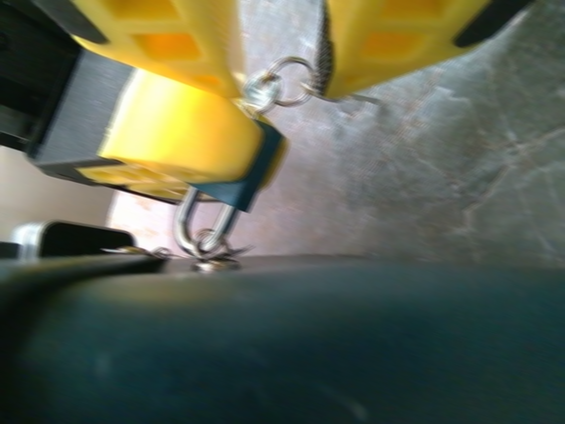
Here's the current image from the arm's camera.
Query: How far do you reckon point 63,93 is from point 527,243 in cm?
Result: Around 14.3 cm, point to point.
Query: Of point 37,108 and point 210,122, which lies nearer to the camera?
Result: I'd say point 210,122.
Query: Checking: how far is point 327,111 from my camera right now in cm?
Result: 15.3 cm.
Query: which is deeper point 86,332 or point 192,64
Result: point 192,64
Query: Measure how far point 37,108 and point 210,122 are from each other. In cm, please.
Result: The distance is about 8.1 cm.
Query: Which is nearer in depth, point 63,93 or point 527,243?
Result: Point 527,243 is in front.
